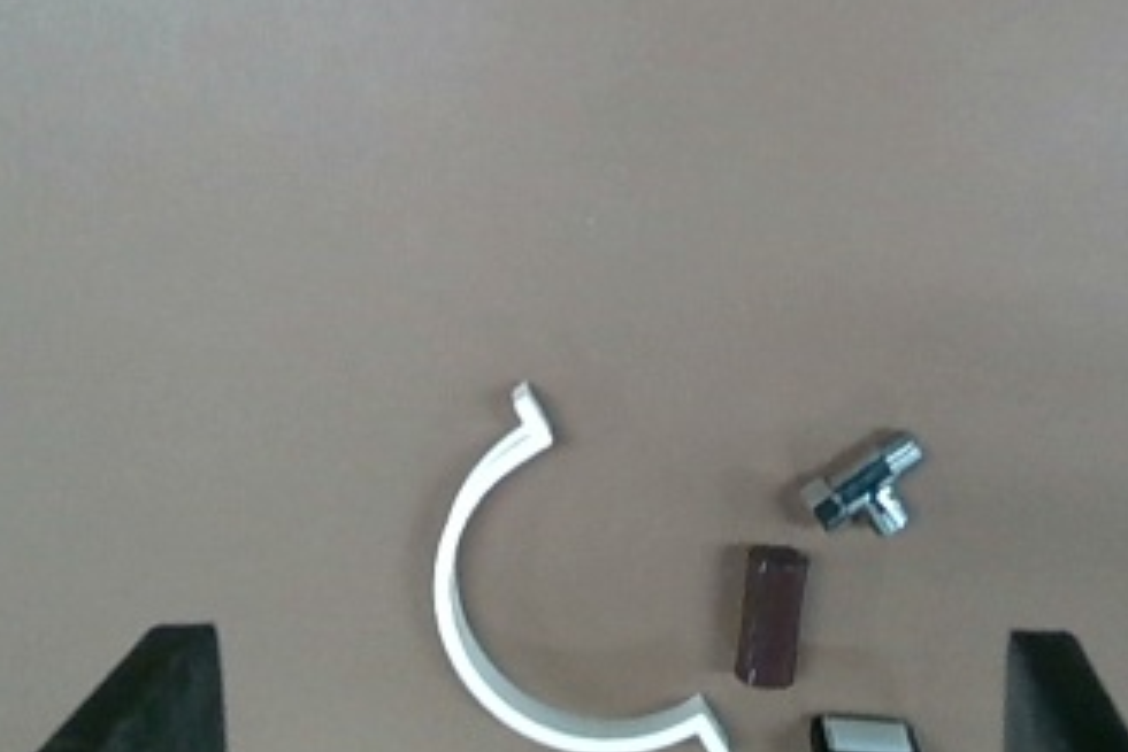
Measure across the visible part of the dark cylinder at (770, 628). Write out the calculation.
Real size ≈ 6.4 cm
Opposite edges: (764, 685), (779, 547)
Size in pixels = √((779 − 764)² + (685 − 547)²) = 139 px
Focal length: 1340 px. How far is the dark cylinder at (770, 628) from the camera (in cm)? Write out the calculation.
Depth = focal length × real size ÷ size in pixels = 1340 × 6.4 ÷ 139 = 61.7 cm
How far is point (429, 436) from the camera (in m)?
0.63
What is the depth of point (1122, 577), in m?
0.66
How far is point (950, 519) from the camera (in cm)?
64.9
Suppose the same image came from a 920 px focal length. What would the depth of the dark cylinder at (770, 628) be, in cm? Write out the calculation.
Depth = focal length × real size ÷ size in pixels = 920 × 6.4 ÷ 139 = 42.4 cm
